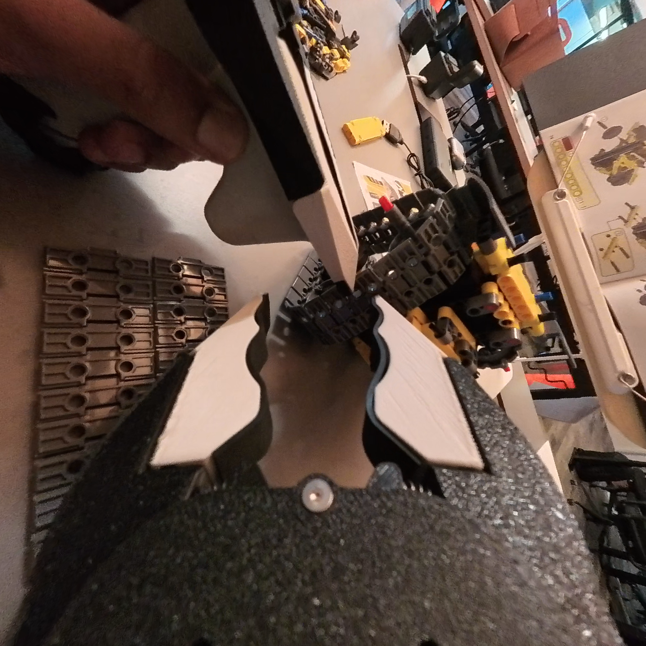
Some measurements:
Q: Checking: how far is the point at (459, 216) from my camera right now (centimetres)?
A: Roughly 14.0 centimetres from the viewpoint.
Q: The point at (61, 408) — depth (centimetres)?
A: The depth is 10.5 centimetres.
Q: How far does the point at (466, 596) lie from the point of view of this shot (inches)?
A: 1.6 inches from the camera.
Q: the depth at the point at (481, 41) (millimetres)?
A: About 1490 millimetres.
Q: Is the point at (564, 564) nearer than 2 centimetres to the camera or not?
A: no
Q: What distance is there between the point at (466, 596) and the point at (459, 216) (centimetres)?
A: I'd say 14.6 centimetres.
